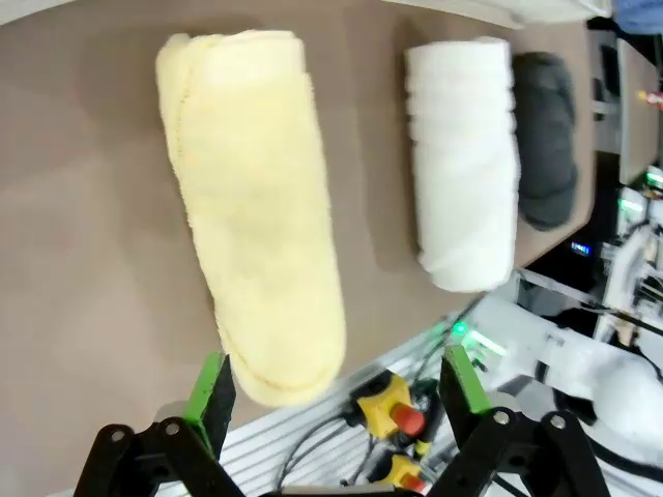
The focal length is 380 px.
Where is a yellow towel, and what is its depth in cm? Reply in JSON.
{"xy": [235, 93], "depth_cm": 15.6}
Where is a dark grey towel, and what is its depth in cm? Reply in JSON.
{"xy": [542, 80], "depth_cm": 31.8}
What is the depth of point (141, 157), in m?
0.196
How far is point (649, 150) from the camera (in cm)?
144.5
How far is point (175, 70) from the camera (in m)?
0.149
